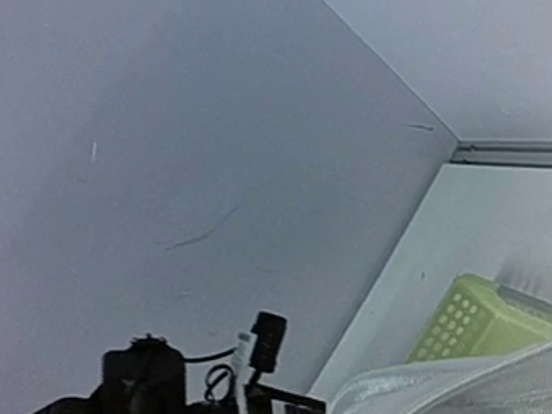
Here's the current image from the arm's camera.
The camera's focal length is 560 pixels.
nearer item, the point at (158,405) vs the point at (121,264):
the point at (158,405)
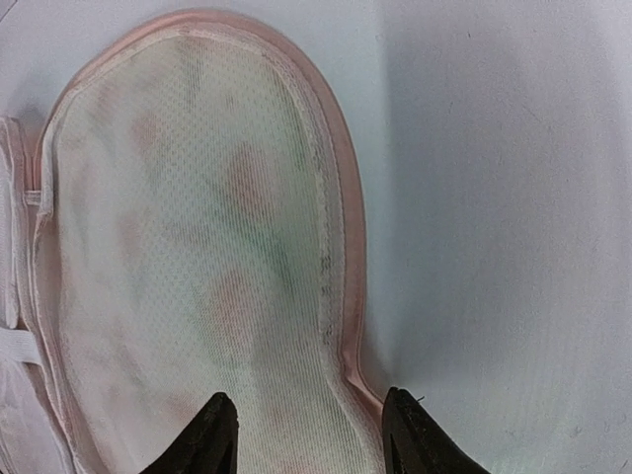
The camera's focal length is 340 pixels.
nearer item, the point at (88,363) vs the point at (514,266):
the point at (514,266)
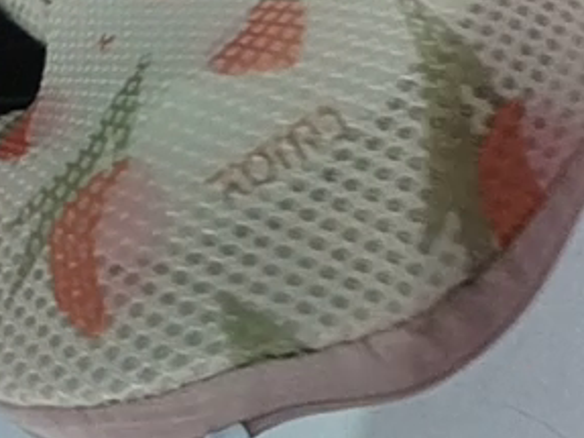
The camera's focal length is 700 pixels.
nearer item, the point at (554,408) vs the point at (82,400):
the point at (82,400)
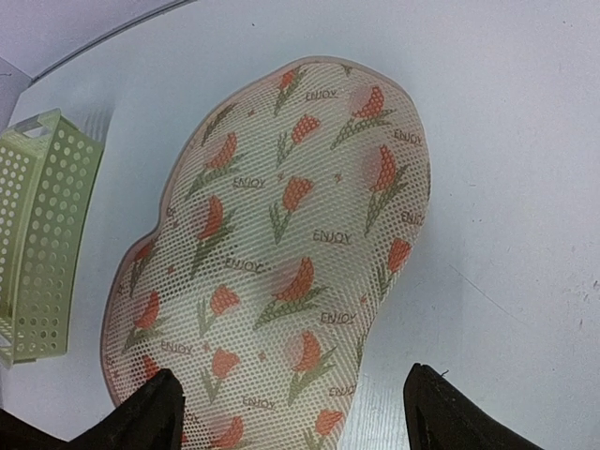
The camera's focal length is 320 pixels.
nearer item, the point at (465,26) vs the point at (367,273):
the point at (367,273)
